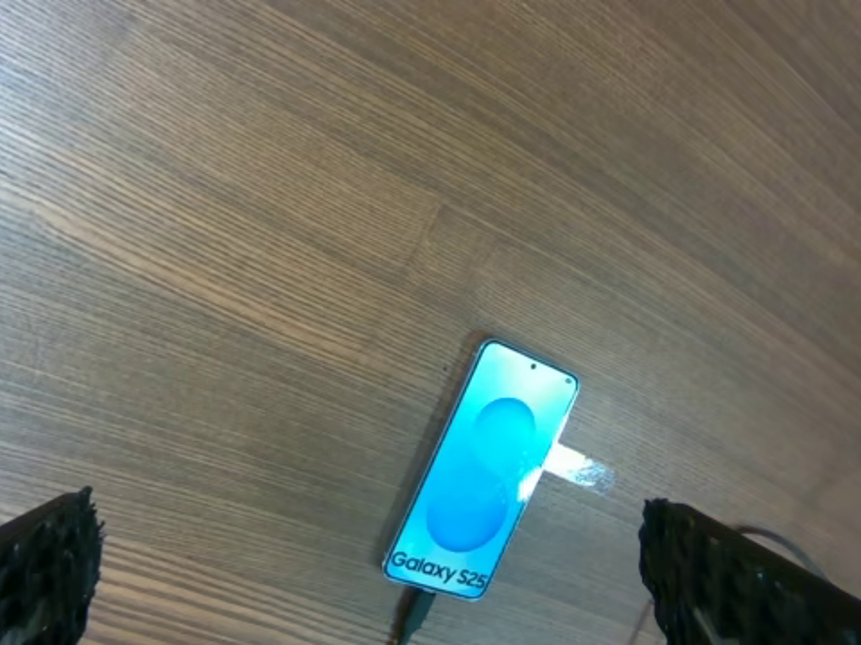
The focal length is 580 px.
Prompt: Next: overall length of the phone at (517, 396).
Response: 6in

Prompt: What's the range from the camera to the phone at (517, 396)?
Response: 13in

